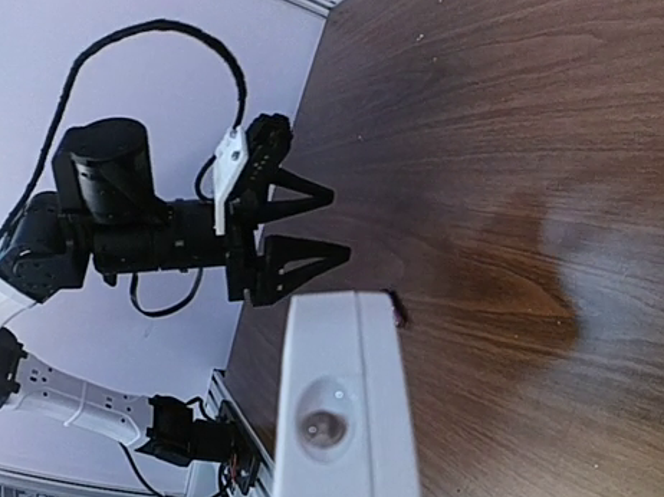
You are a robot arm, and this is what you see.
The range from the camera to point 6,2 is 64.7 centimeters.
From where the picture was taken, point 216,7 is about 80.6 centimeters away.
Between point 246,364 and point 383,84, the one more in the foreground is point 383,84.
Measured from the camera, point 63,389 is 50.7 centimeters away.
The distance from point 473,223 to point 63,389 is 49.1 centimeters.
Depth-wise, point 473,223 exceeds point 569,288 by 9.4 centimeters.
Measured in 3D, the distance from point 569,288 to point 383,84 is 37.3 centimeters.
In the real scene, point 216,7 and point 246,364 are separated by 63.1 centimeters, point to point.
